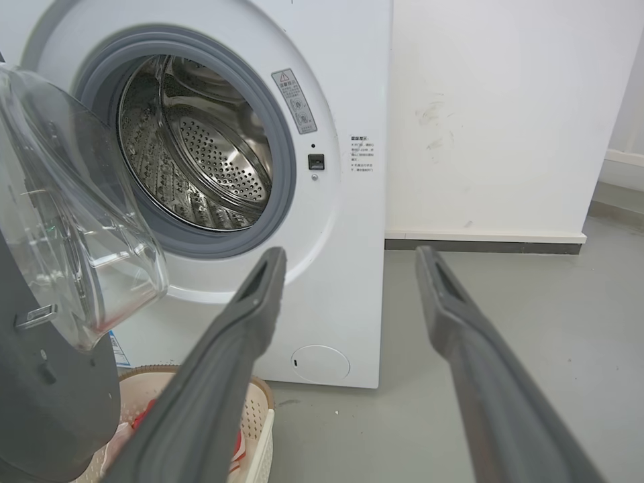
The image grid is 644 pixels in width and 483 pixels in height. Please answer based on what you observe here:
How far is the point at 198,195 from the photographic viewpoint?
891mm

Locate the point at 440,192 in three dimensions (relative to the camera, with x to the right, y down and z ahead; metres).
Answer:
(0.381, -0.158, 1.049)

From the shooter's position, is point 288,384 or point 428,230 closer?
point 288,384

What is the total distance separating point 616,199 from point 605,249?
38.0 centimetres

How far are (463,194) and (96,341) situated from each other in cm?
101.3

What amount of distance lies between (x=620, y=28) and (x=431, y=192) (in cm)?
63.9

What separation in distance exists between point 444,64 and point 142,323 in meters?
0.96

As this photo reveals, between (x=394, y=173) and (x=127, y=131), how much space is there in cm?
72.1

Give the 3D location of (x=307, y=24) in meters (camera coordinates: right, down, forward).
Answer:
(-0.017, -0.246, 0.373)

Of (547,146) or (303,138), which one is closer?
(303,138)

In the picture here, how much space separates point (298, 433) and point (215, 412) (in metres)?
0.65

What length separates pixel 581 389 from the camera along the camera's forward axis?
2.127 feet

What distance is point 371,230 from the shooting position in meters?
0.48

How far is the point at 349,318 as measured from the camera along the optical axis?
57.9 cm

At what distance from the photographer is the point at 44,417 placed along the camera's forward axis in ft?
0.70

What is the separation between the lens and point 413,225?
3.670 feet

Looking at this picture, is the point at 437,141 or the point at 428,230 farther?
the point at 428,230

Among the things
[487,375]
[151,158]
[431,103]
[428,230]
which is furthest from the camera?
[428,230]

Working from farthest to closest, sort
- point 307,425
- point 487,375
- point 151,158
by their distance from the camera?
point 151,158 > point 307,425 > point 487,375

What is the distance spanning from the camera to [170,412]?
6.4 cm

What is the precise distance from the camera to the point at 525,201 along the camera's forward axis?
3.339 ft

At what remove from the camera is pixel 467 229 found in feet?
3.58

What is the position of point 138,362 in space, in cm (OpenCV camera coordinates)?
(-39.6, 26.2, 73.7)
